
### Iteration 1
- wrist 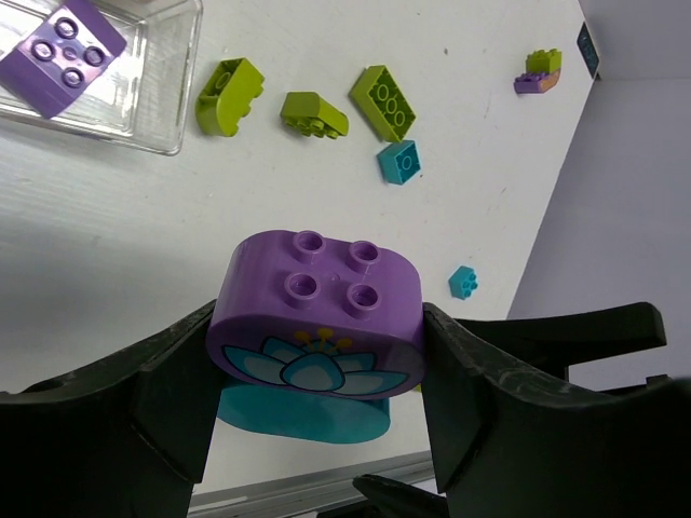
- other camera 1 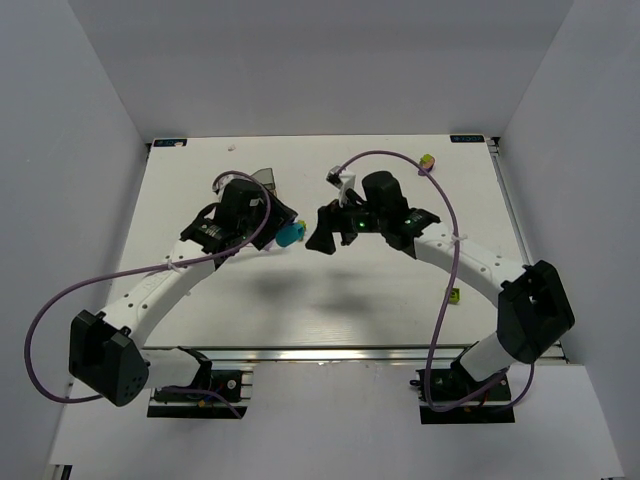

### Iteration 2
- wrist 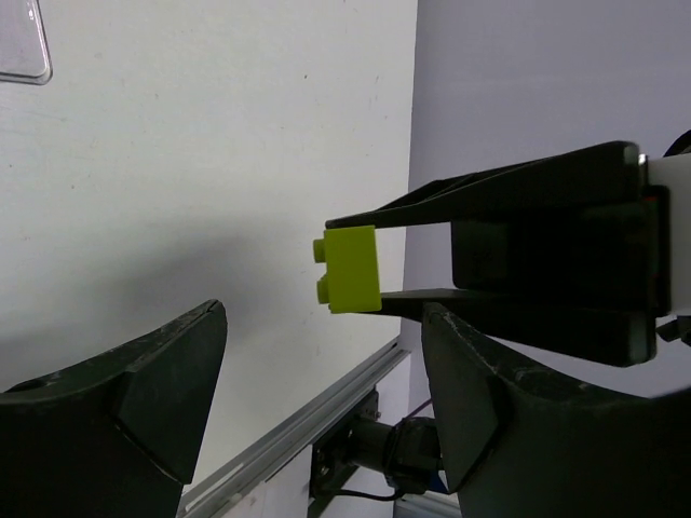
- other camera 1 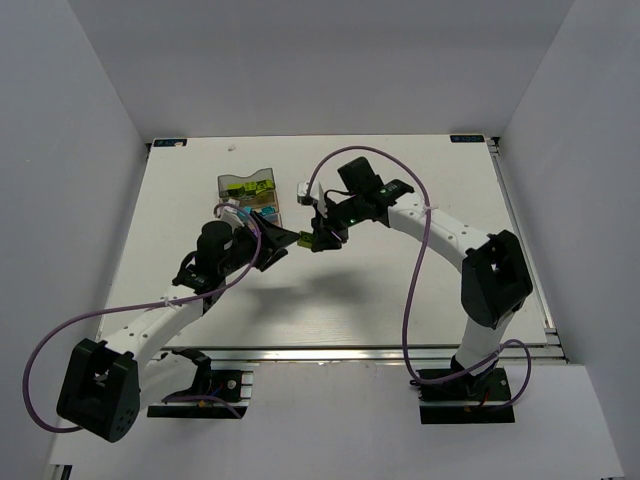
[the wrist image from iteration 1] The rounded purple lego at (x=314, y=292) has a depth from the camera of 0.105 metres.
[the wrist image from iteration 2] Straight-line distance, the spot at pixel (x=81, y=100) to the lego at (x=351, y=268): 0.183 metres.
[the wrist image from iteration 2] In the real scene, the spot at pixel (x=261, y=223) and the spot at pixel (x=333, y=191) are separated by 0.142 metres, point to point.
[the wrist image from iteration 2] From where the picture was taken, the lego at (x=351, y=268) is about 0.160 metres away.
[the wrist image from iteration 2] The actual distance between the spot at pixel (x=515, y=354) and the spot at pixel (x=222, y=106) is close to 0.297 metres.
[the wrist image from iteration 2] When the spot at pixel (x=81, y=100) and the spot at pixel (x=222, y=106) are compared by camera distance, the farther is the spot at pixel (x=222, y=106).
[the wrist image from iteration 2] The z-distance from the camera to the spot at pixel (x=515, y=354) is 0.095 metres.
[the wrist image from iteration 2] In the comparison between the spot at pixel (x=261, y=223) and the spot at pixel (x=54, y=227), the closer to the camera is the spot at pixel (x=54, y=227).
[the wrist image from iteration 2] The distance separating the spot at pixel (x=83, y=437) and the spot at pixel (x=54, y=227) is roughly 0.194 metres.
